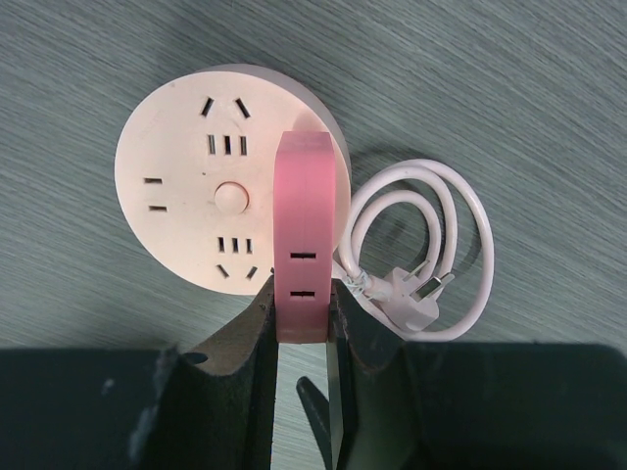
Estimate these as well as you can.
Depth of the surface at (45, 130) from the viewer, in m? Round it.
0.21 m
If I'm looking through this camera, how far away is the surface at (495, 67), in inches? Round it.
8 in
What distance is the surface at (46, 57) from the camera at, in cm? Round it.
20 cm
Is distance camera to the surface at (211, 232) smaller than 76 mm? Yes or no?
no
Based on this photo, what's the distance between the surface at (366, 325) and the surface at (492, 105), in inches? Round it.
7 in
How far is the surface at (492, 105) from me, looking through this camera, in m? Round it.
0.22 m
